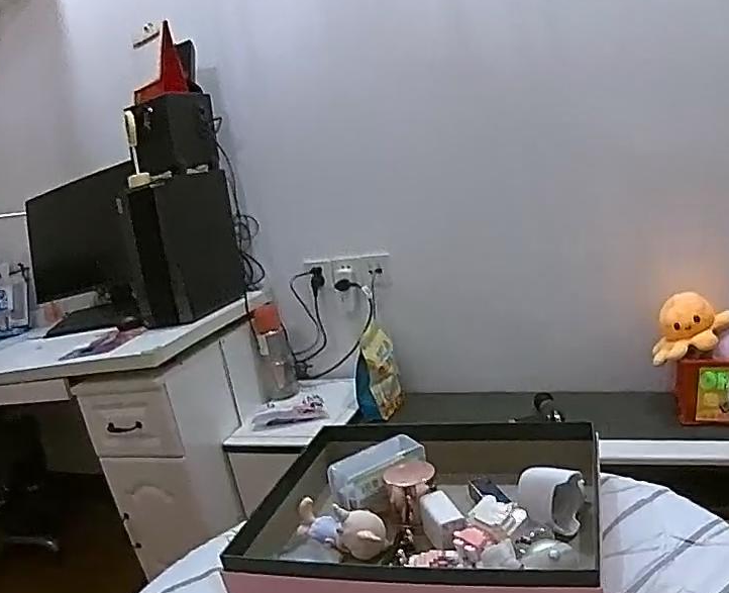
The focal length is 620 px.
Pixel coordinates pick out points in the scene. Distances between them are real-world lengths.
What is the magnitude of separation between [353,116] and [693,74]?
33.49 inches

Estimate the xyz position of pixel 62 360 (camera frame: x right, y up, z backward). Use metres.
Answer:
(-0.777, -0.123, -1.465)

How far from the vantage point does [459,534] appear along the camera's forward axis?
0.43m

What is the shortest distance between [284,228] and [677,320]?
3.458ft

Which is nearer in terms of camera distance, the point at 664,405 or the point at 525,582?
the point at 525,582

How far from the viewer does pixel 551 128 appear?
56.66 inches

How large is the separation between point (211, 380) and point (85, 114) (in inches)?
43.35

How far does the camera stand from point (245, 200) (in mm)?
1762

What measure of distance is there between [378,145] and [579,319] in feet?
2.23

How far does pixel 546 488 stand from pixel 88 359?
4.040ft

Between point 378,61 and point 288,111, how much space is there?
28.0cm

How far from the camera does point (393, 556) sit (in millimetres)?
476

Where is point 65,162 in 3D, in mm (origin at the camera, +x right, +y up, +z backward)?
(-1046, 518, -1989)

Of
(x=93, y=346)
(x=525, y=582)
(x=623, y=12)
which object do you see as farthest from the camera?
(x=93, y=346)

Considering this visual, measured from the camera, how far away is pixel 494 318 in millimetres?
1587

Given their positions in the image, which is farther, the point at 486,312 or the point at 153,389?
the point at 486,312

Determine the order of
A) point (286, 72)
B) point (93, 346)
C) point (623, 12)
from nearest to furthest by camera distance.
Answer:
point (623, 12) < point (93, 346) < point (286, 72)

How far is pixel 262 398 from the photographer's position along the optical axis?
5.533 ft

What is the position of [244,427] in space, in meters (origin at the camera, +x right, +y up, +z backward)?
(-0.309, -0.324, -1.549)

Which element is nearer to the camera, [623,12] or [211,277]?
[623,12]

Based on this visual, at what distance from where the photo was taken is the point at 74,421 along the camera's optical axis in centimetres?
222.8

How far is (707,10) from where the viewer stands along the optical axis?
1.24m

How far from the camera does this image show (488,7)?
4.683ft
